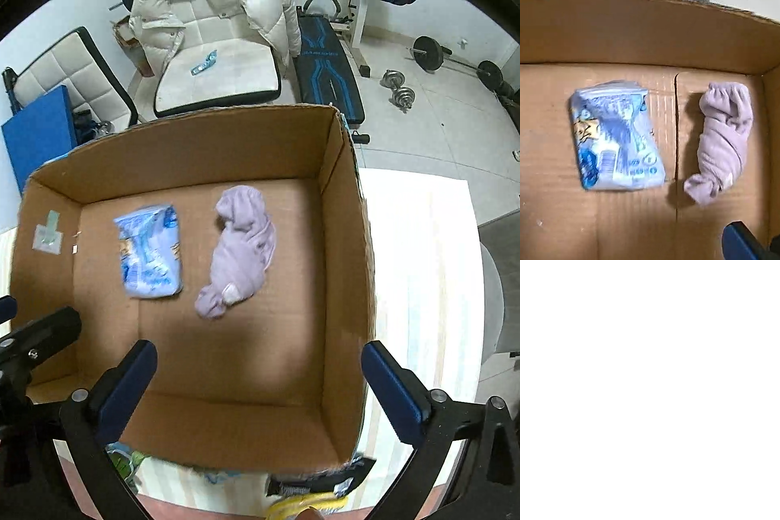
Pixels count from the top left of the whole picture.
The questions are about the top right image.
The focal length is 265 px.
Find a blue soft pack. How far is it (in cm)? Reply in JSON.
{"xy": [616, 141], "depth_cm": 21.1}
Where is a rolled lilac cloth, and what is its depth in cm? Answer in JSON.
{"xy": [723, 140], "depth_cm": 20.6}
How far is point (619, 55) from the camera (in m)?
0.228
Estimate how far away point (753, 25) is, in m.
0.171
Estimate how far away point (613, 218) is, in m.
0.237
